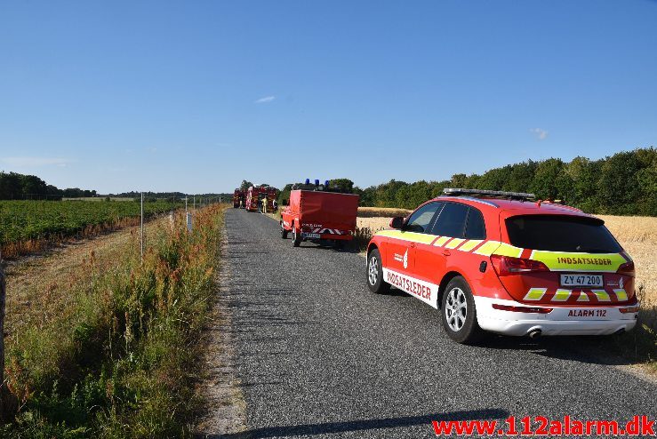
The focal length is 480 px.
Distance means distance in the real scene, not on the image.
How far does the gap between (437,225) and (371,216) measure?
4567 centimetres

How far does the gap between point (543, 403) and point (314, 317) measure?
11.0 feet

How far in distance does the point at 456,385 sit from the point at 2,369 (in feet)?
11.8

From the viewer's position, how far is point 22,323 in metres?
6.86

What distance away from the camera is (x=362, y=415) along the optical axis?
3.68m

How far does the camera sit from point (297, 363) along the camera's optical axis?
190 inches

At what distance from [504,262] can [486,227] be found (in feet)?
1.99

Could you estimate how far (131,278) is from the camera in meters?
6.92

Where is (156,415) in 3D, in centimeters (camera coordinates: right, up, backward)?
(-121, -138, -338)

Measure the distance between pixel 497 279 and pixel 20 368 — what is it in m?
4.41

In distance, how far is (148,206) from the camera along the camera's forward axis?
56438 mm

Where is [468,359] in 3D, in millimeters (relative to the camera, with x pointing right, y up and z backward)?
(1489, -1484, -5090)

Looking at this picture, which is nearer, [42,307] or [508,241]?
[508,241]

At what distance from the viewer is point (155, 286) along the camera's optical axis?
7340 mm

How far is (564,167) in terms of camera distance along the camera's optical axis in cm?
5862

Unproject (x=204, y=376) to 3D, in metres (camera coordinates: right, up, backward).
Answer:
(-1.14, -1.45, -4.44)

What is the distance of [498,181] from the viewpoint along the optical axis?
67.2m

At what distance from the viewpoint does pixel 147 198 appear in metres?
12.8

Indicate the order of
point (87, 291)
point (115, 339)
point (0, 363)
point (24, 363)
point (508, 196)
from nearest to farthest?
point (0, 363) → point (24, 363) → point (115, 339) → point (508, 196) → point (87, 291)

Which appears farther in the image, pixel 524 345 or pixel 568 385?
pixel 524 345

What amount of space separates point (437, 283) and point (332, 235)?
9556 millimetres

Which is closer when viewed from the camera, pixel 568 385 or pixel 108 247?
pixel 568 385

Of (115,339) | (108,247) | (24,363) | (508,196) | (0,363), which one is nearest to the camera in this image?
(0,363)
